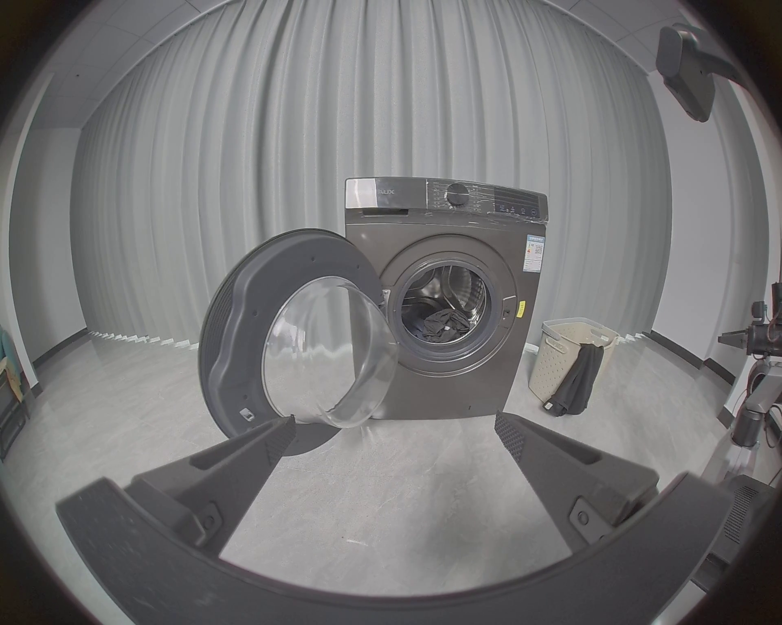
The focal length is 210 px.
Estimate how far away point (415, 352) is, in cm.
67.5
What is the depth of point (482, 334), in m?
0.652
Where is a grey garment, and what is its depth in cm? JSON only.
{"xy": [444, 326], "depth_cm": 78.9}
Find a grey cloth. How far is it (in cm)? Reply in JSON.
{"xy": [571, 398], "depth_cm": 65.1}
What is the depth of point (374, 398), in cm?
45.0
